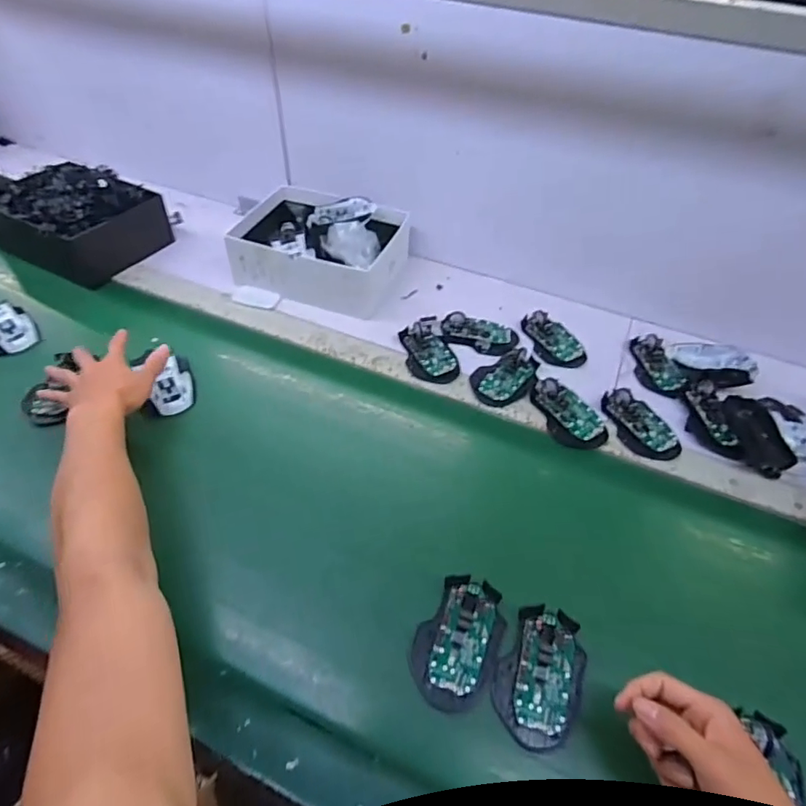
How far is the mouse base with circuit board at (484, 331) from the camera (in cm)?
77.0
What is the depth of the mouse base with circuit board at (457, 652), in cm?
48.2
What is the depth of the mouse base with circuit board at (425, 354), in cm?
74.0
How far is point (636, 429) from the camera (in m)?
0.657
